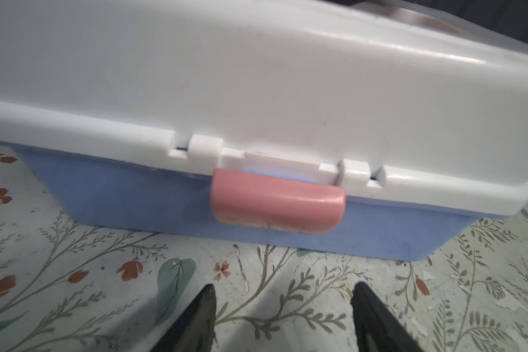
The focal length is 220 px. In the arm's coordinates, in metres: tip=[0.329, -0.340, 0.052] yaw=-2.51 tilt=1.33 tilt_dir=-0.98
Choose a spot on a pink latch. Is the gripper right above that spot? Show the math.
Pink latch: at (261, 201)
Going straight down, the gripper lands at: (271, 327)
Offset right in the picture: about -0.014 m
Offset up in the picture: about 0.016 m
Picture right, in the arm's axes = (cos(yaw), sin(yaw)) = (cos(-2.51), sin(-2.51)) = (-0.807, -0.590)
Picture up, in the arm's axes = (-sin(yaw), cos(yaw)) = (0.590, -0.807)
Move = offset right * picture right + offset up * picture up = -0.014 * (-0.807, -0.590) + 0.016 * (0.590, -0.807) = (0.021, -0.005) m
Goal = tip + move = (0.329, -0.340) + (0.021, -0.005) = (0.350, -0.345) m
Distance to move = sqrt(0.021^2 + (-0.005)^2) = 0.022 m
Lined up (within 0.02 m)? 0.022 >= 0.02, so no
